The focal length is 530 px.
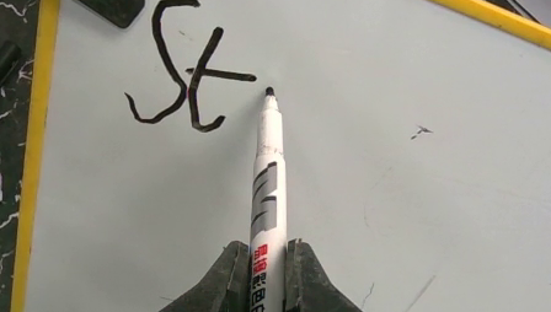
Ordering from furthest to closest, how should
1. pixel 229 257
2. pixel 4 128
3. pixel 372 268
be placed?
1. pixel 4 128
2. pixel 372 268
3. pixel 229 257

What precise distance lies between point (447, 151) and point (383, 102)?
0.03 metres

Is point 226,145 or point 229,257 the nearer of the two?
point 229,257

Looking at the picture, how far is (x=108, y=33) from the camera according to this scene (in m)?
0.18

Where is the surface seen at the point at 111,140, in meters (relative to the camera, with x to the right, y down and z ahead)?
(-0.061, -0.005, 0.202)

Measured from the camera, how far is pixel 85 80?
7.43 inches

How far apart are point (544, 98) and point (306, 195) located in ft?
0.31

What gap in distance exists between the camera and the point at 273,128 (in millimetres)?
174

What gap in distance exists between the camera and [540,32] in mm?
178

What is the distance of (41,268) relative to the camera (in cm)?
23.8

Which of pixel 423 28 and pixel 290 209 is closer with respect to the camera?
pixel 423 28

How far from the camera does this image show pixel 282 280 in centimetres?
13.0

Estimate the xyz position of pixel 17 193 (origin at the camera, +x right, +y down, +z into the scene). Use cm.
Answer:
(-16.4, 2.4, 34.3)

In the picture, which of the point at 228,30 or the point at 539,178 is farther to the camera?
the point at 539,178

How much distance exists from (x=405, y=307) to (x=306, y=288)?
6.48 inches

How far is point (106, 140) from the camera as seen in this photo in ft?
0.66

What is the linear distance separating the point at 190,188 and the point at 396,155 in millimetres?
82

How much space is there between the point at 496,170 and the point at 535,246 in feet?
0.16

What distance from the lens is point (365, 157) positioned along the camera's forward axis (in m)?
0.20

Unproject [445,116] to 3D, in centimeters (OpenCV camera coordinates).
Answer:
(6.3, -1.5, 19.5)

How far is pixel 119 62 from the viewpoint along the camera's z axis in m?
0.19

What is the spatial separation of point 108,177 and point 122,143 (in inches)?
0.69

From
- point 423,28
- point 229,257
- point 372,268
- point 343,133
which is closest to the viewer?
point 229,257
